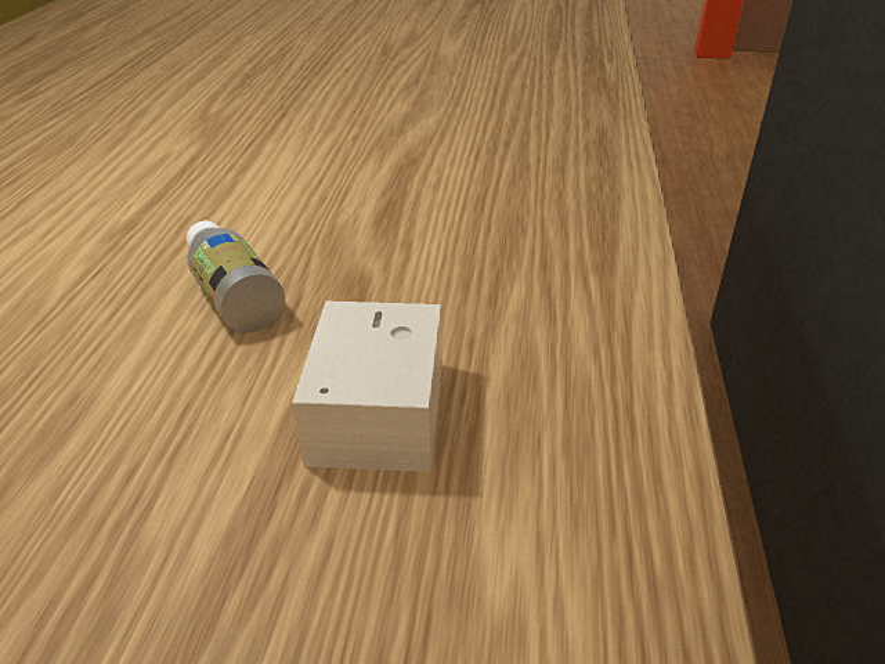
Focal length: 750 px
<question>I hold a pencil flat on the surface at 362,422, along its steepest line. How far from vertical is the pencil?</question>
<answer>around 0°</answer>
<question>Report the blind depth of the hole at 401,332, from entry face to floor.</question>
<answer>around 0.003 m</answer>
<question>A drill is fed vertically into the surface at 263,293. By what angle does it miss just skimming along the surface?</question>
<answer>around 0°</answer>
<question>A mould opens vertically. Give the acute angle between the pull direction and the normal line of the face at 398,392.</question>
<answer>around 0°</answer>
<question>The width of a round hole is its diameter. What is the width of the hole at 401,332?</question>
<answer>around 0.014 m</answer>
